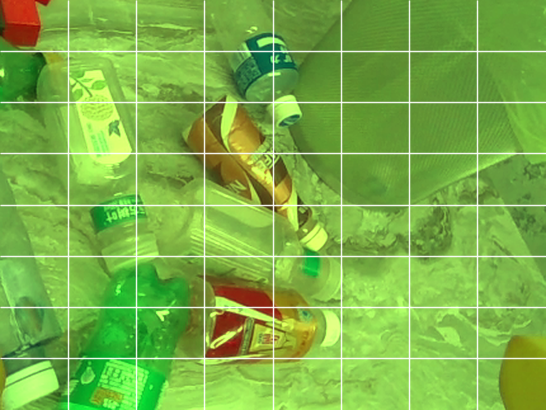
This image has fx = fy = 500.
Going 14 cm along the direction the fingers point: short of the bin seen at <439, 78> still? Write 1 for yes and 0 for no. 1
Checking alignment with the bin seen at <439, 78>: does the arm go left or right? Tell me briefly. Right for the bin seen at <439, 78>.
